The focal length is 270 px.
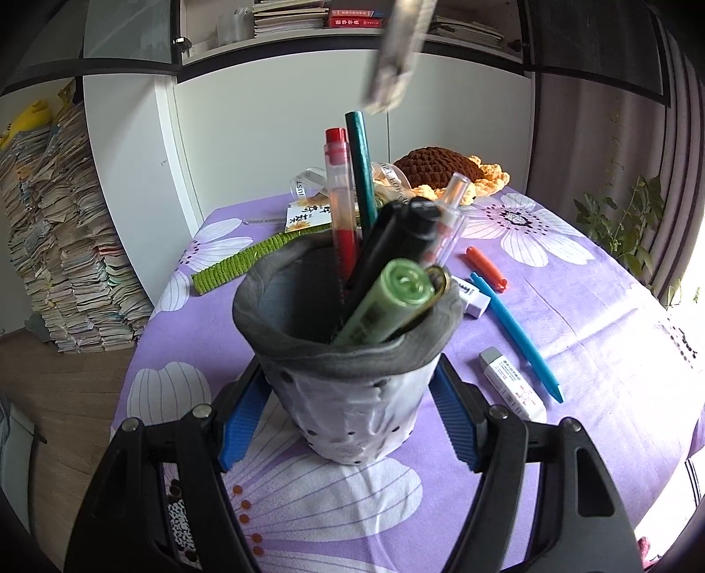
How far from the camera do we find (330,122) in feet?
1.846

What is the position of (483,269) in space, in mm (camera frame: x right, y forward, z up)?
(123, 238, 18)

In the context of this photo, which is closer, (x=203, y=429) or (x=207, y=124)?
(x=203, y=429)

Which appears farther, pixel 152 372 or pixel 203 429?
pixel 152 372

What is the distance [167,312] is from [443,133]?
749mm

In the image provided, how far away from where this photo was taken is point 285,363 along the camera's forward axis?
0.201 feet

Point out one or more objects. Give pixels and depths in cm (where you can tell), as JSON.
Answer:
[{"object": "green stem", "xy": [238, 267], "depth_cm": 25.5}, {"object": "orange pen", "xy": [485, 267], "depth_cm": 23.6}, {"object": "purple flowered tablecloth", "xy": [595, 318]}, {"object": "white eraser", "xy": [472, 300], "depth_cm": 19.6}, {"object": "green highlighter", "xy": [388, 304], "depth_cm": 5.7}, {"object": "blue pen", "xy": [516, 335], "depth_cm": 17.2}]

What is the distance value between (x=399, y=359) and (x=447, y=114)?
767 mm

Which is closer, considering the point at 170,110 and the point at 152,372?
the point at 152,372

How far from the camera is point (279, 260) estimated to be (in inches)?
3.81

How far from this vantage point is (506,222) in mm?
333

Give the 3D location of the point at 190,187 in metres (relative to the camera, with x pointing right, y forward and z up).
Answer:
(-0.419, 0.567, 0.257)

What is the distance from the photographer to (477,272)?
0.244 meters

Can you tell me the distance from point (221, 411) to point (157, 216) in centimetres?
67.2

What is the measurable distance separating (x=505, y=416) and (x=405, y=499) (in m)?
0.077

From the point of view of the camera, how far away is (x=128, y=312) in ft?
2.391

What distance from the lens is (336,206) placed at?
8.8 cm

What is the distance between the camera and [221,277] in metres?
0.248
